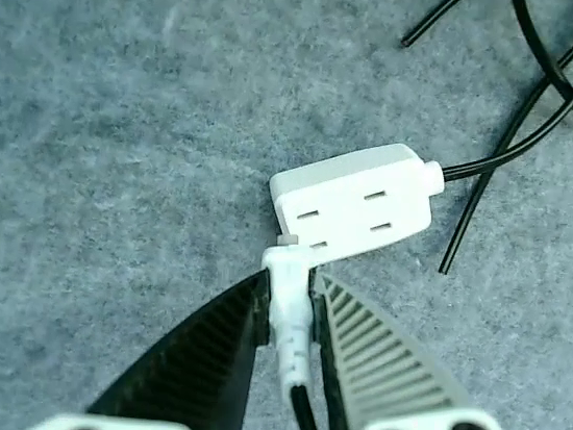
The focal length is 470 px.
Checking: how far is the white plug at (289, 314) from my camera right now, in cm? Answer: about 12.5 cm
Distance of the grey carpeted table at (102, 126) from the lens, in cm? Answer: about 15.1 cm
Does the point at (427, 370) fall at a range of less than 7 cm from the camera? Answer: no
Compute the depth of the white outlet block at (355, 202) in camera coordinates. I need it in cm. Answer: about 15.0 cm
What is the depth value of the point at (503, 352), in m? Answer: about 0.210 m
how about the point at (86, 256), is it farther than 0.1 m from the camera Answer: yes
